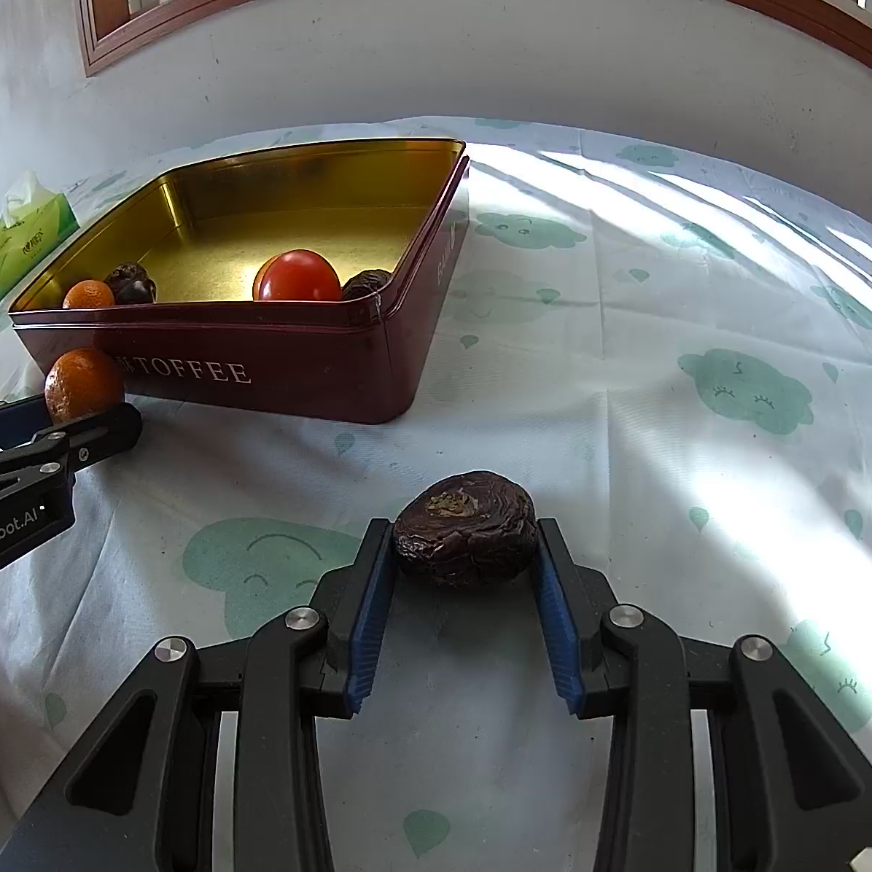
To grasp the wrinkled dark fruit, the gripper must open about four centimetres.
